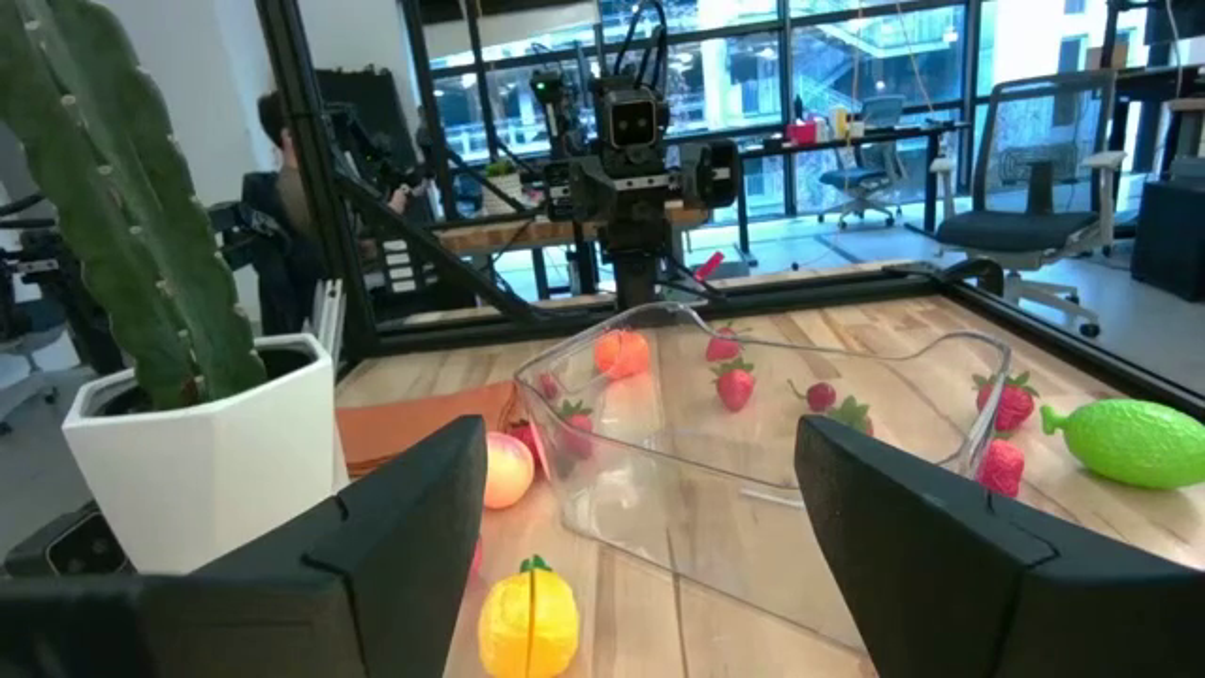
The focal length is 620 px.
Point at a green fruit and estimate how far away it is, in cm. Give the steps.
Pixel: (1136, 441)
Endpoints: (1123, 400), (1123, 481)
Apparent size = 481 − 400 = 81 px
Actual size ≈ 4.9 cm
Distance = focal length × actual size / apparent size = 620 × 4.9 / 81 = 37.5 cm
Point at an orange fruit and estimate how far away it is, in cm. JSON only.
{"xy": [622, 347], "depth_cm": 50.1}
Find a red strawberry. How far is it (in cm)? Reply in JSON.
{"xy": [735, 379], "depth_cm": 46.9}
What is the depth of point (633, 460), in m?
0.316
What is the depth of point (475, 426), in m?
0.101
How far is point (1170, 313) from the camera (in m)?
2.541
